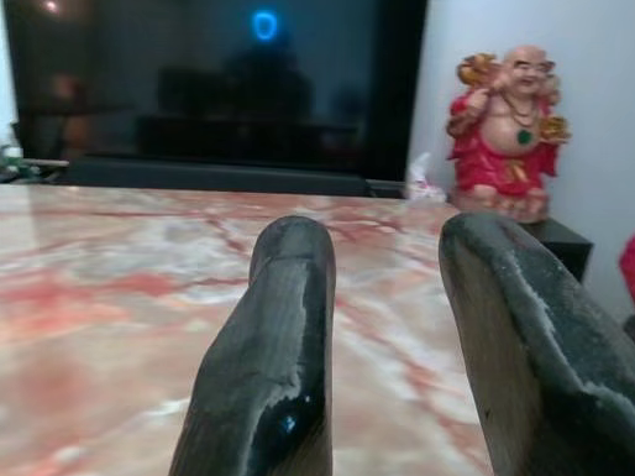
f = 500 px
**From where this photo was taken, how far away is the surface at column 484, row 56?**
The estimated depth of the surface at column 484, row 56 from the camera is 128 cm.

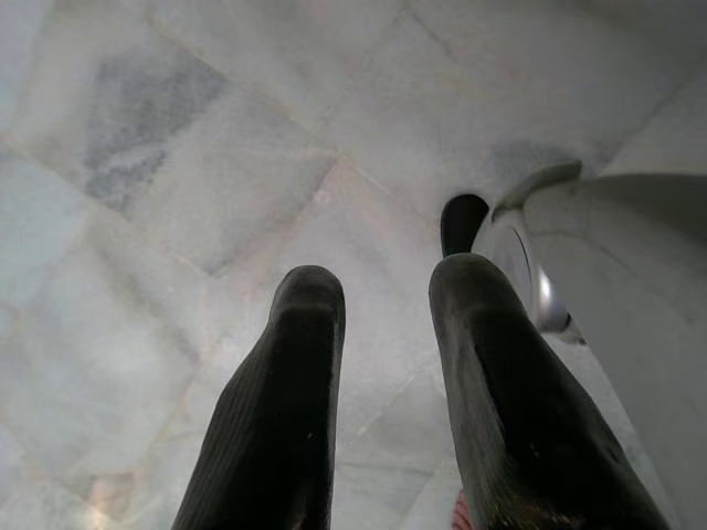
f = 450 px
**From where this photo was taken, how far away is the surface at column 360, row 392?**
The estimated depth of the surface at column 360, row 392 from the camera is 63 cm.

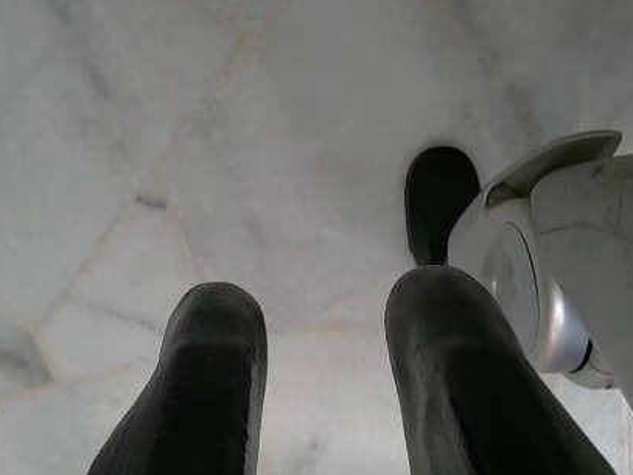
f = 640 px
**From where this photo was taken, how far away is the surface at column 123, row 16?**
The estimated depth of the surface at column 123, row 16 from the camera is 60 cm.

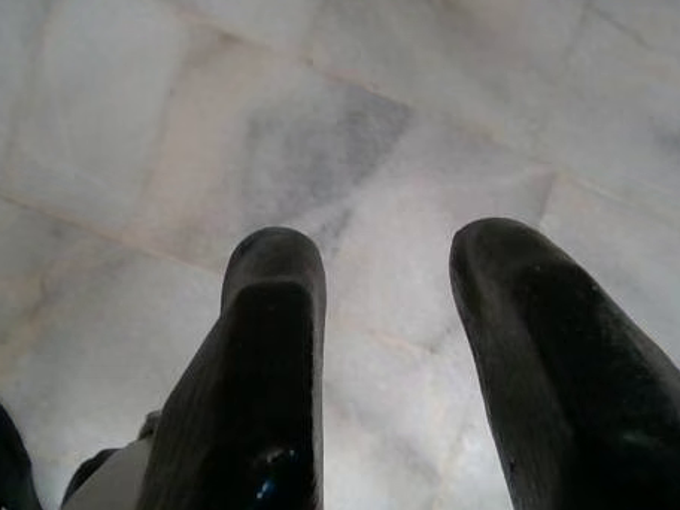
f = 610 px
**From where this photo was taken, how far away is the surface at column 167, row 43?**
The estimated depth of the surface at column 167, row 43 from the camera is 61 cm.

